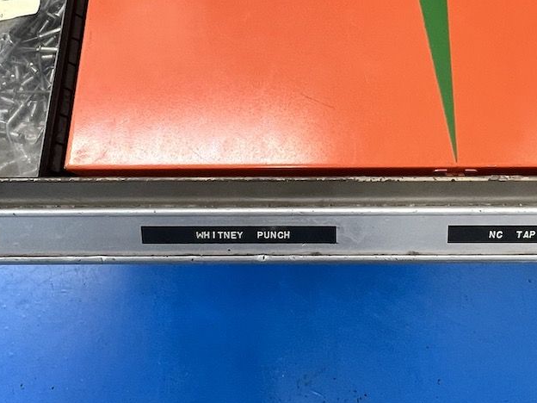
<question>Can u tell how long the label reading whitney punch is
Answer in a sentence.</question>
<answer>Judging from the image, the label reading whitney punch is about 12.9 cm long.</answer>
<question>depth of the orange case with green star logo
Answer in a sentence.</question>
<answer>The orange case with green star logo is at a depth of 68.8 cm.</answer>
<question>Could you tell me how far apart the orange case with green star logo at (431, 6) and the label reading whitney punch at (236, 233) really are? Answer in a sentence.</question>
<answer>The actual distance between the orange case with green star logo at (431, 6) and the label reading whitney punch at (236, 233) is close to 21.3 cm.</answer>
